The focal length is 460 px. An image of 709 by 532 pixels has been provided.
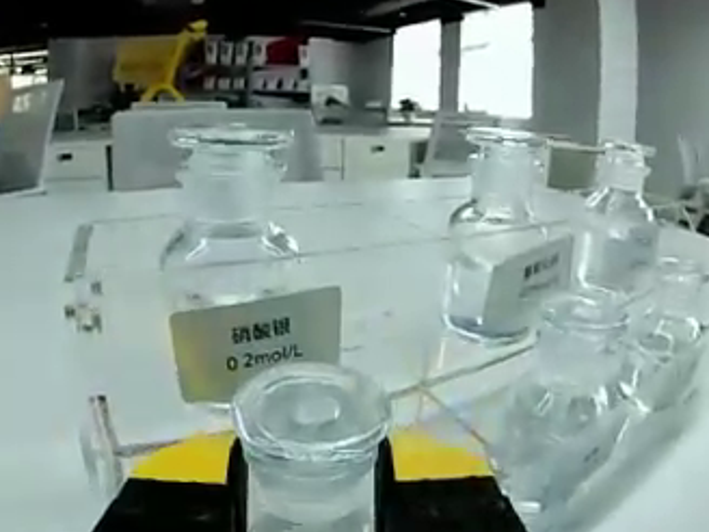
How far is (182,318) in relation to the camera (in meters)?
0.116

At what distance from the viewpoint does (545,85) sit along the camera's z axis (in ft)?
12.907

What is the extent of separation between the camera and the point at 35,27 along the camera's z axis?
12.272 feet

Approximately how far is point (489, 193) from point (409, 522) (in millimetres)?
144

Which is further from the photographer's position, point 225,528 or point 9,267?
point 9,267

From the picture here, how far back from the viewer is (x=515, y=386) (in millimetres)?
167

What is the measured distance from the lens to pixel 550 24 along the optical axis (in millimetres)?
3716

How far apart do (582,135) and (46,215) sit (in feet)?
13.572

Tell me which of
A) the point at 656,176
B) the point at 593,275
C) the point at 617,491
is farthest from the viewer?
the point at 656,176

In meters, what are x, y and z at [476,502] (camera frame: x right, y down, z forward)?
(0.023, 0.044, 0.074)

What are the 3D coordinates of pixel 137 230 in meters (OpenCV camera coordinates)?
(-0.283, -0.042, 0.549)

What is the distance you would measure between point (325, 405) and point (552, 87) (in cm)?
455.0

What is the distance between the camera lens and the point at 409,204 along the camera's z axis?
787 millimetres

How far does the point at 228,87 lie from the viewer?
512.0cm

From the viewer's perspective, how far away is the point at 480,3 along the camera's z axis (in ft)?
14.550

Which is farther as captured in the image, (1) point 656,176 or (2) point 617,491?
(1) point 656,176

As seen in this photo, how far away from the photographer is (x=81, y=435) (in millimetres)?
196

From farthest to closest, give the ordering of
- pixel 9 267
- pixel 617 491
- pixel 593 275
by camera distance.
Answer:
pixel 9 267 → pixel 593 275 → pixel 617 491

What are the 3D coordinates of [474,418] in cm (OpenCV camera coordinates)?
(4.4, 5.6, 15.8)

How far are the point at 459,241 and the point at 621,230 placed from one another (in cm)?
11.6

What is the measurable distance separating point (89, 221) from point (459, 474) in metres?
0.633

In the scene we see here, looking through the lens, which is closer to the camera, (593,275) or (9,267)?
(593,275)

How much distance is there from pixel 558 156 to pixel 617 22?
154.4cm
